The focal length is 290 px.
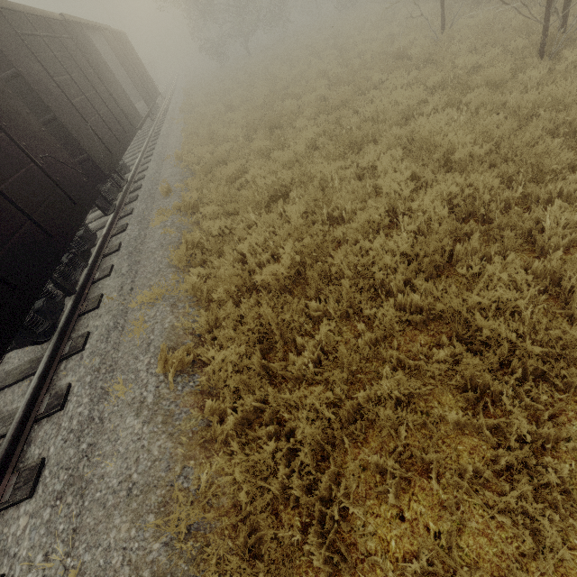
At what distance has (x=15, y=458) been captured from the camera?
11.7 ft

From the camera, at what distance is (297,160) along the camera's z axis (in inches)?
306

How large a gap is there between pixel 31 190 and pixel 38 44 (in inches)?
214

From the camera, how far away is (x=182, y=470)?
3.12 m

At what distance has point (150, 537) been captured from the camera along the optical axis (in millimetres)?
2672

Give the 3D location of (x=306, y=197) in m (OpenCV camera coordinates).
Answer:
(0.37, -1.89, 6.00)

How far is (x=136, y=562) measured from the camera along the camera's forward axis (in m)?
2.55

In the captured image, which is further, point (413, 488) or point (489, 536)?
point (413, 488)

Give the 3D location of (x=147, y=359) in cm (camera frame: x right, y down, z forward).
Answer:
(-208, 105, 426)

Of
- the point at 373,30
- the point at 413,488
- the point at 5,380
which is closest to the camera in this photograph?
the point at 413,488

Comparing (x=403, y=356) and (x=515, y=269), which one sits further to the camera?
(x=515, y=269)

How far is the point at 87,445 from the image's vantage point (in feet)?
11.6

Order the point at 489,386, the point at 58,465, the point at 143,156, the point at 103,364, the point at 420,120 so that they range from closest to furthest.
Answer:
the point at 489,386 → the point at 58,465 → the point at 103,364 → the point at 420,120 → the point at 143,156

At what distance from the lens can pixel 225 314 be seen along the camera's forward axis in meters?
4.61

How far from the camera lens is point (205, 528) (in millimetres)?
2777

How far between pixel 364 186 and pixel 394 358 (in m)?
3.91

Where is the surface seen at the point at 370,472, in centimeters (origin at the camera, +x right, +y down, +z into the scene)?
(80, 180, 282)

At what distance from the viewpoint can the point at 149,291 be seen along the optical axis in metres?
5.21

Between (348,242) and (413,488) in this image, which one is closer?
(413,488)

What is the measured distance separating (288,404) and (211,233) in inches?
185

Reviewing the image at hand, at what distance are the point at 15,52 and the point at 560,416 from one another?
35.3 ft

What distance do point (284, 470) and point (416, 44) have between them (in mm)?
13872

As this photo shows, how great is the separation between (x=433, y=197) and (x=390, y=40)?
12562 mm
